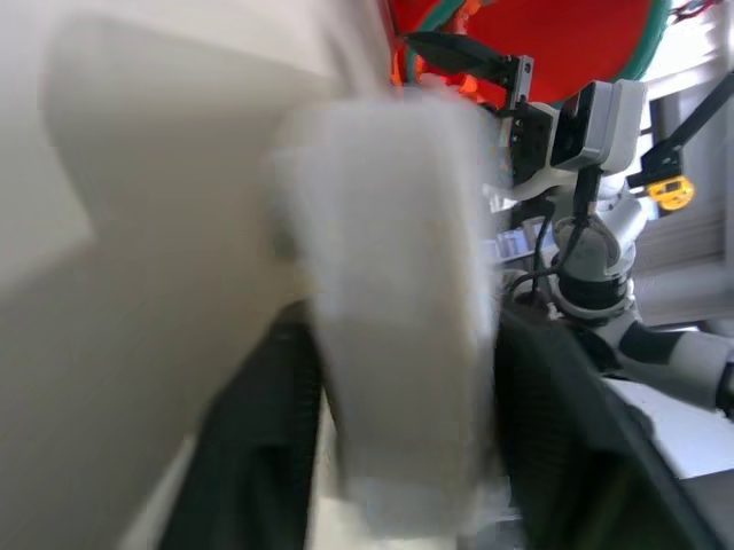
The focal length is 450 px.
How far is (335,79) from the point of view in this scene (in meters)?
0.240

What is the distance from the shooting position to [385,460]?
0.078 meters

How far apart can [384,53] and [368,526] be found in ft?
1.143

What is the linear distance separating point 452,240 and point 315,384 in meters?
0.031

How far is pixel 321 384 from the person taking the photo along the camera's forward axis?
75mm

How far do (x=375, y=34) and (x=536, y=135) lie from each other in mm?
145

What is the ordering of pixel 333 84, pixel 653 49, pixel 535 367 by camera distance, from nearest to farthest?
1. pixel 535 367
2. pixel 333 84
3. pixel 653 49

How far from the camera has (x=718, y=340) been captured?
1.238ft

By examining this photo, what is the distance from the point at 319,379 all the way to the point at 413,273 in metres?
0.024

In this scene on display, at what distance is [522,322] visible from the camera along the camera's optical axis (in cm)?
7.3

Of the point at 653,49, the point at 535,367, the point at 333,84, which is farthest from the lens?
the point at 653,49

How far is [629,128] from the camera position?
229 mm

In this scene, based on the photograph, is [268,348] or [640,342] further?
[640,342]

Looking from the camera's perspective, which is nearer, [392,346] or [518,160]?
[392,346]

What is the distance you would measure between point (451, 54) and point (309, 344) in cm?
26.1

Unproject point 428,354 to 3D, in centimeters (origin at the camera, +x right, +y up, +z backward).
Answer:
(0.9, -1.2, -7.0)

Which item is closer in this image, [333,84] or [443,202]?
[443,202]

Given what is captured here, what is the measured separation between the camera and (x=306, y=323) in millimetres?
76

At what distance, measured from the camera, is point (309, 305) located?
0.079 m

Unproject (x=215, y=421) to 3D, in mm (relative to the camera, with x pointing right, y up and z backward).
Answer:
(-22, -21, -64)

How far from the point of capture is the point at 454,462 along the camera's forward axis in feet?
0.249

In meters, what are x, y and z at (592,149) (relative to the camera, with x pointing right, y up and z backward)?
(0.119, 0.067, -0.236)
